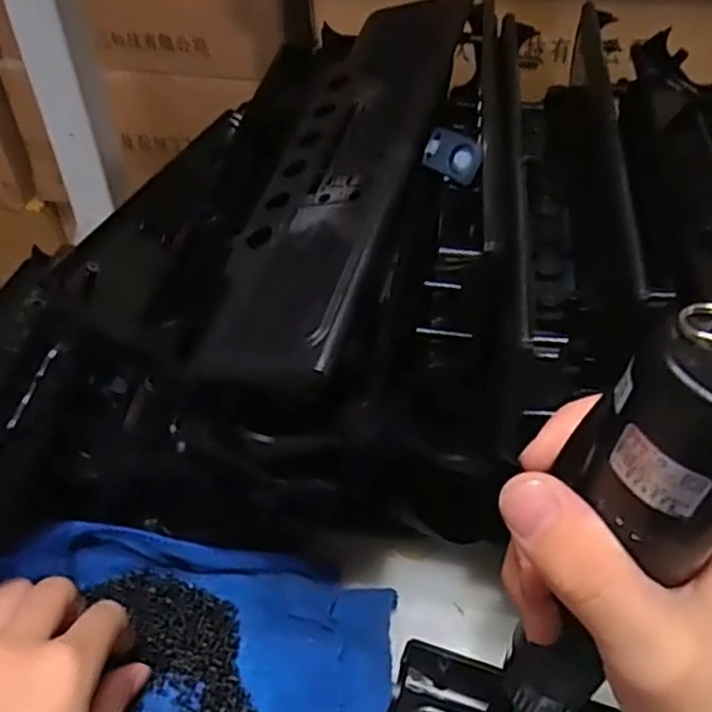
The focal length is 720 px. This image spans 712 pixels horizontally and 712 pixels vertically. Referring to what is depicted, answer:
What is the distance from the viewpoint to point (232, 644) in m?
0.36

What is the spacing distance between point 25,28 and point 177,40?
762 mm

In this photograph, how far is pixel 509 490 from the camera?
0.604ft

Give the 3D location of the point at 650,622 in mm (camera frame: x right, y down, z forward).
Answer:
(70, 63, 172)

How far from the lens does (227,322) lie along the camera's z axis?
0.904ft

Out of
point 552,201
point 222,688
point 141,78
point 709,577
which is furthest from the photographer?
point 141,78

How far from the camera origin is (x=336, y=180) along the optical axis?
0.30 meters

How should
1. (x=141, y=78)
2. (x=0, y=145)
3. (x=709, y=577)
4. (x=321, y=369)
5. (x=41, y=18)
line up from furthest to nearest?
(x=0, y=145) > (x=141, y=78) > (x=41, y=18) > (x=321, y=369) > (x=709, y=577)

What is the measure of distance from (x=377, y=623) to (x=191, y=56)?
1116 mm

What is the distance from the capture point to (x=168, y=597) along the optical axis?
14.85 inches

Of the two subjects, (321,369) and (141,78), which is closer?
(321,369)

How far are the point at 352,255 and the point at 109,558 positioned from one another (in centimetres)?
22.9

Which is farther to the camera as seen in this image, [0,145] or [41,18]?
[0,145]

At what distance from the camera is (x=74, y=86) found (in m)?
0.54

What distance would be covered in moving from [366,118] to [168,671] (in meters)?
0.28

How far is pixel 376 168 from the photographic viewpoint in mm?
300

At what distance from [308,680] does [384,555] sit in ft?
0.26

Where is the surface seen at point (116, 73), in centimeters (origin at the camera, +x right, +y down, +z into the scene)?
(-39.4, -46.5, 117.9)

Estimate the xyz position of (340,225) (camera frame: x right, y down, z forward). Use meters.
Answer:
(-0.006, -0.051, 0.280)

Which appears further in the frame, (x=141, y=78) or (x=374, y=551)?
(x=141, y=78)

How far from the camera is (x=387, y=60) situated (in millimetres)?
350

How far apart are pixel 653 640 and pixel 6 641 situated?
242 millimetres

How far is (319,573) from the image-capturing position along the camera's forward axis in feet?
1.24
